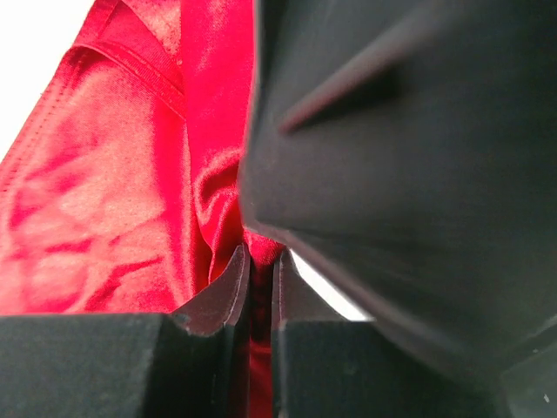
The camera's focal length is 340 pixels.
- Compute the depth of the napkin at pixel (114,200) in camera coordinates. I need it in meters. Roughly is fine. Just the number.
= 0.16
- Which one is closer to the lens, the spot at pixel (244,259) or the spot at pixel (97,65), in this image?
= spot at pixel (244,259)
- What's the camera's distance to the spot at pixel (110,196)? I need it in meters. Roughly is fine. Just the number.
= 0.16
